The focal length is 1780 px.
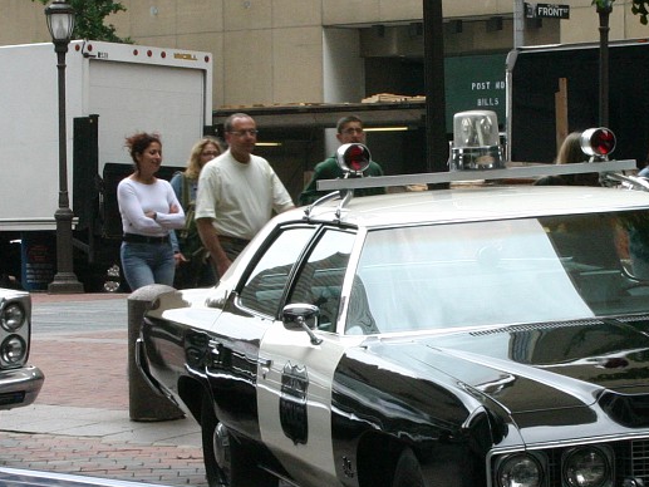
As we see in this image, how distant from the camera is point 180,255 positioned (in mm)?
14114

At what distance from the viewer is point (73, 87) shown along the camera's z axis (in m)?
26.8

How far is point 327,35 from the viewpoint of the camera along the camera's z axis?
38.8m

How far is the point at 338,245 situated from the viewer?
7528mm

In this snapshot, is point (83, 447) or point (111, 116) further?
point (111, 116)

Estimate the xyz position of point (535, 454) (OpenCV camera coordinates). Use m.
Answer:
(0.68, 0.68, 5.65)

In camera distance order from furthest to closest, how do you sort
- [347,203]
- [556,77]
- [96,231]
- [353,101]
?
[353,101] > [96,231] > [556,77] > [347,203]

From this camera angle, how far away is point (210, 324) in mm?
8372

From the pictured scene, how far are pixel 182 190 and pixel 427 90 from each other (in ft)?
20.3

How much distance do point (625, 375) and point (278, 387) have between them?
1848 mm

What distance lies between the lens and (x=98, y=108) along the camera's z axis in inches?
1068

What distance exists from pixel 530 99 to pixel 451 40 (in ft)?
47.5

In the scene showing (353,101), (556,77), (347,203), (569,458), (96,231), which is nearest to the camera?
(569,458)

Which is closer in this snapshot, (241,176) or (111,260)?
(241,176)

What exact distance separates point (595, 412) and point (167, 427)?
6728 mm

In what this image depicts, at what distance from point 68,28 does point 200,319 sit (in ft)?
57.5

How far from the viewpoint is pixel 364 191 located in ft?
26.9

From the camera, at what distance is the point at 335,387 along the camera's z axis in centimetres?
672

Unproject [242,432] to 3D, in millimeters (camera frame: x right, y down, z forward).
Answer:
(-359, 834, 7852)

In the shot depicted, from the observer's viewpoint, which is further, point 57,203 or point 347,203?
point 57,203

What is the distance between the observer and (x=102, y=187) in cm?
2700

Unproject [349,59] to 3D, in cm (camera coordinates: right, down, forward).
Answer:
(56, -404, 3937)

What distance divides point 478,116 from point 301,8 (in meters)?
30.0
